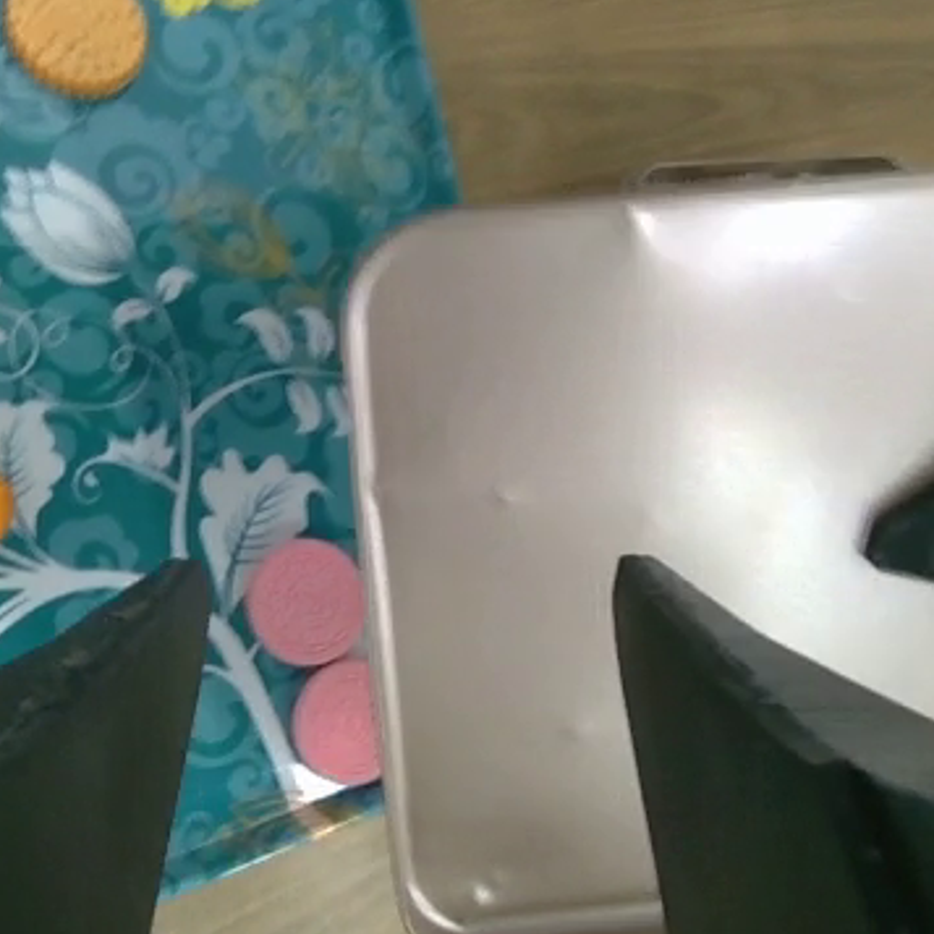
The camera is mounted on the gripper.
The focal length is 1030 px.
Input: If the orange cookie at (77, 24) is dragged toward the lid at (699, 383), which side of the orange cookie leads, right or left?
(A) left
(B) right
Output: (B) right
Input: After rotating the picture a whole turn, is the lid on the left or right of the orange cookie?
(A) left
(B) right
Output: (B) right
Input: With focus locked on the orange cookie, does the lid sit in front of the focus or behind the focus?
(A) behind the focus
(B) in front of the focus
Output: (B) in front of the focus
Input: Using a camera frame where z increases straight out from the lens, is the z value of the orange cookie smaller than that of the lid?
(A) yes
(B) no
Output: (B) no
